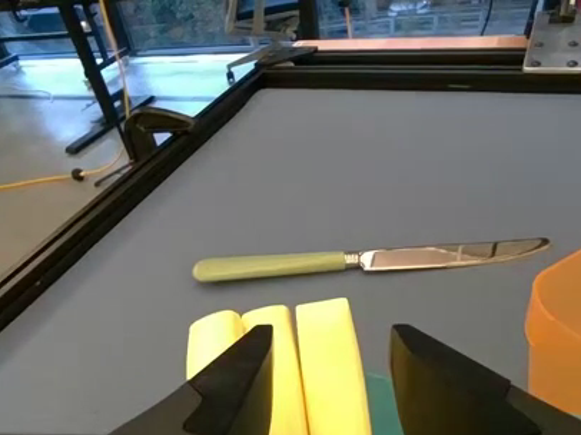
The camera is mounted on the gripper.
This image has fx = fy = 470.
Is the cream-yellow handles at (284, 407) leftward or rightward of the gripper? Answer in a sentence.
With the gripper as reference, the cream-yellow handles at (284, 407) sits to the left.
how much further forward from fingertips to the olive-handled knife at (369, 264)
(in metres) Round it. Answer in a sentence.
Counting only the direction the gripper points, the olive-handled knife at (369, 264) is ahead of the jaw tips by 0.17 metres.
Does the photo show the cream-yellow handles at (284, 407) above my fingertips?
No.
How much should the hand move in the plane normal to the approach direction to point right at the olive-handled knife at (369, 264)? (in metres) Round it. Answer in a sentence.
The in-plane displacement from the gripper axis to the olive-handled knife at (369, 264) amounts to 0.04 metres right and 0.04 metres down.
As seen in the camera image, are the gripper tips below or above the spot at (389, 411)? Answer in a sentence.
The gripper tips appear above the spot at (389, 411) in the camera image.
